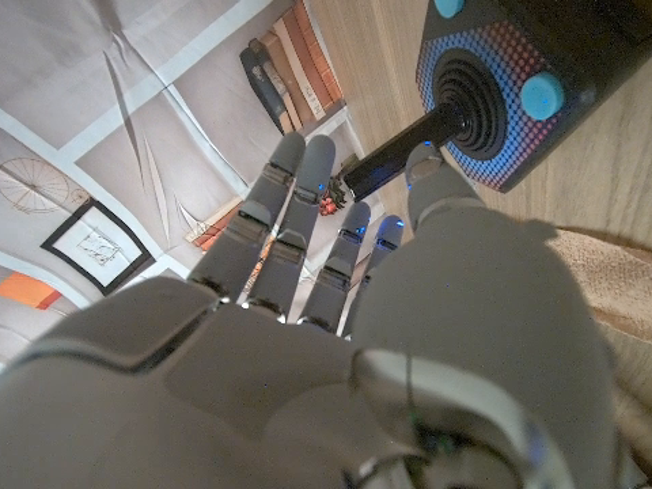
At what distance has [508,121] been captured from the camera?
0.14 m

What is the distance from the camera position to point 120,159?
410 mm

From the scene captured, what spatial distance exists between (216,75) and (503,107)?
364 mm

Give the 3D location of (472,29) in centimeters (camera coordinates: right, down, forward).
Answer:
(6.3, -8.5, 13.0)

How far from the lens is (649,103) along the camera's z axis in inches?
4.56

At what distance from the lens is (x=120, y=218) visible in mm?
441

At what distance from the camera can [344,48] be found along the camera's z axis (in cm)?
36.3

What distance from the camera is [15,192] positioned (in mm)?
381

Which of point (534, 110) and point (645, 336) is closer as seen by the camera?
point (534, 110)

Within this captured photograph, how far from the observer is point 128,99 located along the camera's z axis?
0.39 metres

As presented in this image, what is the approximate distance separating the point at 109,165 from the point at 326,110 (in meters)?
0.30

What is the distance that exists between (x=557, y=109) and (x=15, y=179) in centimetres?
52.4

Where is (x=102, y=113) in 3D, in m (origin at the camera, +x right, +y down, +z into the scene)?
(-0.268, -0.145, 0.381)

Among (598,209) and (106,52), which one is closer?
(598,209)

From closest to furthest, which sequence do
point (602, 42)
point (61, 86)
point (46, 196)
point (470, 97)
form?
point (602, 42) < point (470, 97) < point (61, 86) < point (46, 196)

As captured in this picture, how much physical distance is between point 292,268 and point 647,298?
0.17m

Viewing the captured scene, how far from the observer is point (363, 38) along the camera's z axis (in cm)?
30.7

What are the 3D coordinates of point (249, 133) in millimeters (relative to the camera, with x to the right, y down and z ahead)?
(-108, -144, 438)

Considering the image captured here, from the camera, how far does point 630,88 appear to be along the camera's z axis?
11.9 cm

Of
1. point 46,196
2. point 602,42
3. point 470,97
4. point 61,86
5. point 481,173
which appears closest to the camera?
point 602,42

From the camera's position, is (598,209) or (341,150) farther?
(341,150)

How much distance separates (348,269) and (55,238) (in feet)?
1.55
